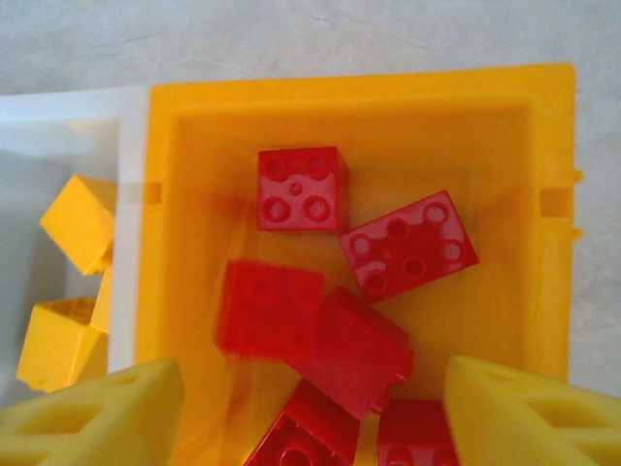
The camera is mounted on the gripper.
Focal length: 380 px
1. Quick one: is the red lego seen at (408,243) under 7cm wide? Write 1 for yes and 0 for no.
1
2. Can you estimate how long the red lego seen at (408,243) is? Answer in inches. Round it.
Roughly 2in.
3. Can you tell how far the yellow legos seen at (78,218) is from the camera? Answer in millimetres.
Approximately 180mm.
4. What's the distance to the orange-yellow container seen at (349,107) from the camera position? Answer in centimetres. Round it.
11cm or so.
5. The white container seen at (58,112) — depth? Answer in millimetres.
The depth is 129mm.
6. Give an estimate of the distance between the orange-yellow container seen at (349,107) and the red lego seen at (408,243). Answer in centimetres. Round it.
~6cm
